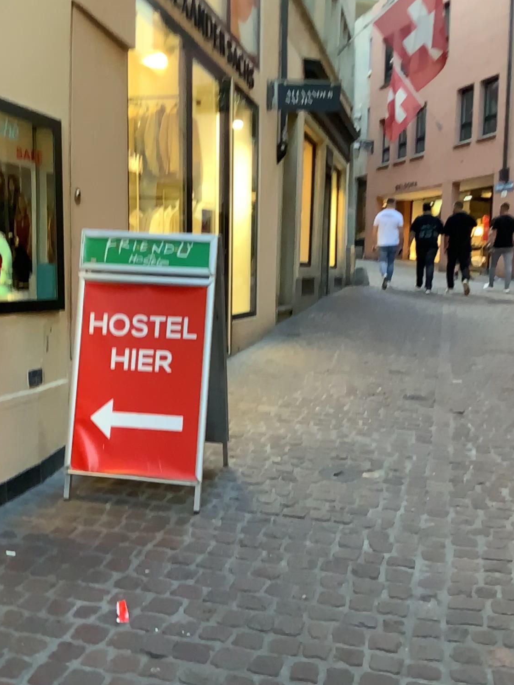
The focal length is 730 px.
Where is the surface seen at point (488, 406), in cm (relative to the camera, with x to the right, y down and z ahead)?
(150, 42, 470)

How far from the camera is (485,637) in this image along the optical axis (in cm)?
214

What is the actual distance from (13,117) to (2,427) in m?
1.35

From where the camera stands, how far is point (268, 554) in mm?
2681

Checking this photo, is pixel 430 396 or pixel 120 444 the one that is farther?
pixel 430 396

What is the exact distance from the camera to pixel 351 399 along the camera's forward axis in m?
4.84

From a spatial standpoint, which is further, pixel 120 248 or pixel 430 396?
pixel 430 396

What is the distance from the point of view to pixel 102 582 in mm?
2445

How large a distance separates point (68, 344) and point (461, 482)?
2.00 meters

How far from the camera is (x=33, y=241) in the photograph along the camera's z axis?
3.44m

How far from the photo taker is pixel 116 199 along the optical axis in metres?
3.99

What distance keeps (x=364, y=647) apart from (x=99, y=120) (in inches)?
113

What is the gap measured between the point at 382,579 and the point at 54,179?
238 centimetres

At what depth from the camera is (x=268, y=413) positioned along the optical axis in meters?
4.50

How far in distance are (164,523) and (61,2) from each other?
2.41 metres

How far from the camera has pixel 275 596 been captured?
2373 mm

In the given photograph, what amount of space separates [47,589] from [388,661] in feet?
3.63

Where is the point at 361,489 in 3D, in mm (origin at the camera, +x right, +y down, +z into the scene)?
(478, 672, 3339)

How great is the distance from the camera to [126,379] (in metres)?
3.22

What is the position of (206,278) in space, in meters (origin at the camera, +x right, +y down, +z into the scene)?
(-0.22, -0.27, 3.18)
